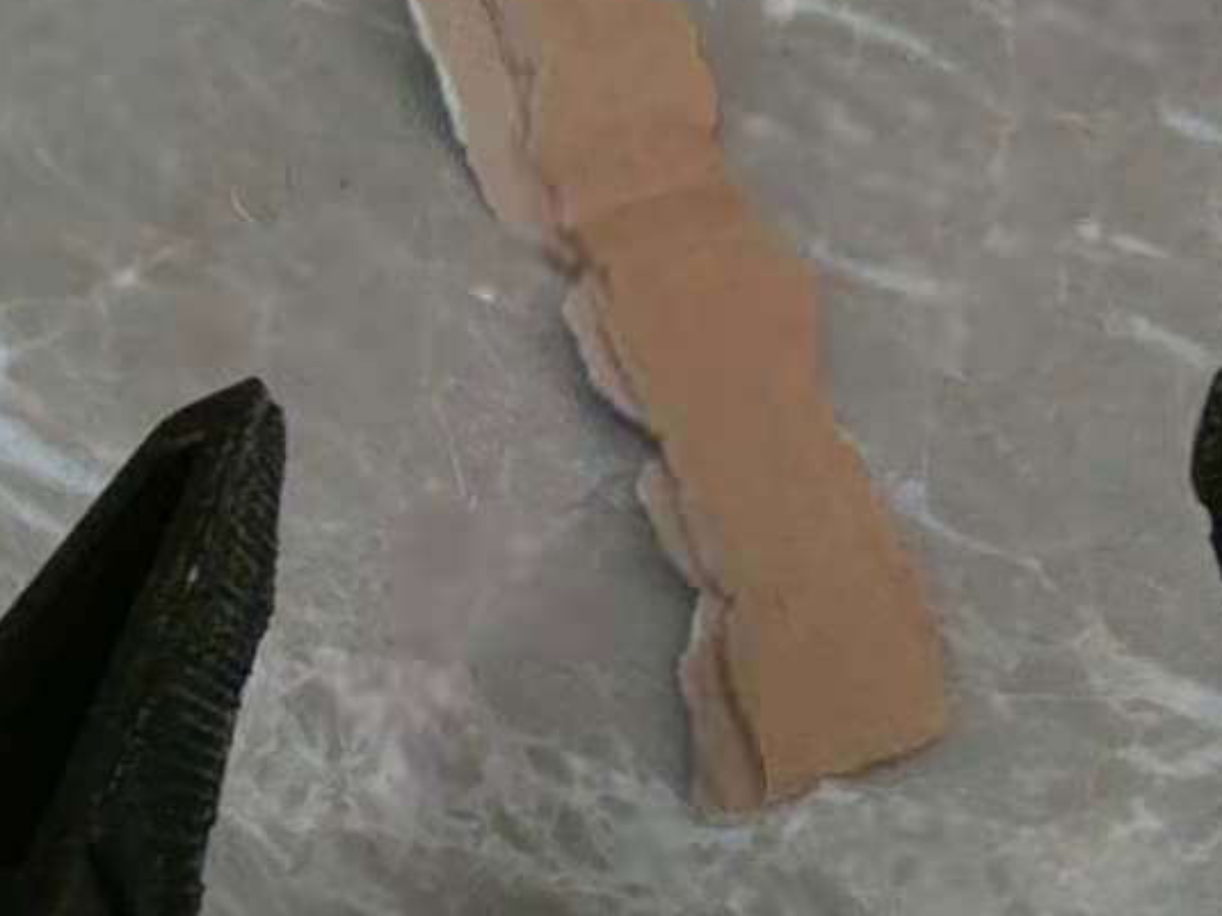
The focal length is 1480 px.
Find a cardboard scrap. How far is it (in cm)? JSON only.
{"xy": [672, 343], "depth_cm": 17.9}
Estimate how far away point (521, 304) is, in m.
0.184
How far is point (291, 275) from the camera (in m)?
0.183
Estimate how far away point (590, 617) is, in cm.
16.4
